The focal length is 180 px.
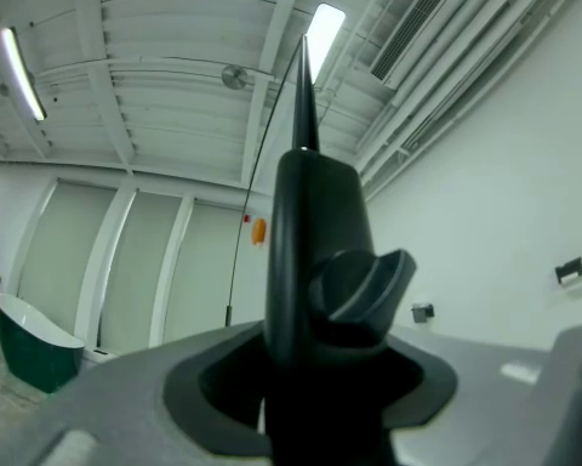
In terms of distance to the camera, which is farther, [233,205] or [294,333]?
[233,205]

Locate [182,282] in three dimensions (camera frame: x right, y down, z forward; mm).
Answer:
(-1185, 532, 1817)

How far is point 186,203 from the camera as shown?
2.078m

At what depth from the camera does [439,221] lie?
1.206m

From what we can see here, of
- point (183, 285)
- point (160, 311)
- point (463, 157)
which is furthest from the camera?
point (183, 285)

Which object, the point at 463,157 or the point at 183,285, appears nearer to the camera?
the point at 463,157

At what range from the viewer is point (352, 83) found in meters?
1.212

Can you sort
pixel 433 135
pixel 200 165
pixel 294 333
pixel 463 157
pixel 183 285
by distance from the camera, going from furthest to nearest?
pixel 200 165 → pixel 183 285 → pixel 433 135 → pixel 463 157 → pixel 294 333

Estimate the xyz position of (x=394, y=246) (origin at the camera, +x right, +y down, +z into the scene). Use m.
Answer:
(1.025, 0.140, 1.650)

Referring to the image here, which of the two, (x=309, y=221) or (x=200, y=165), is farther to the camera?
(x=200, y=165)

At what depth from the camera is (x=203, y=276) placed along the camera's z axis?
1.914 meters

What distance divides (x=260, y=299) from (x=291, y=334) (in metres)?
1.917

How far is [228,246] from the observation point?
2140 mm

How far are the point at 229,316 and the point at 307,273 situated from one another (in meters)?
1.878

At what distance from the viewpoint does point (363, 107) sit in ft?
4.594

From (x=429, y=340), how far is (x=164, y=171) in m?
2.627

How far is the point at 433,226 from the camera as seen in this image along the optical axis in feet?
4.131

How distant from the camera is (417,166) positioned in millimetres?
1486

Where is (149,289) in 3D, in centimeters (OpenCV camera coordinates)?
(-152.2, 60.1, 167.1)

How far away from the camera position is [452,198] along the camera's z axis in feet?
3.636

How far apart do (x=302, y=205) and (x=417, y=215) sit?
177.9 centimetres

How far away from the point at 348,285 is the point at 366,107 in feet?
6.181

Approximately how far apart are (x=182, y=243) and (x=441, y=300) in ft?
8.493
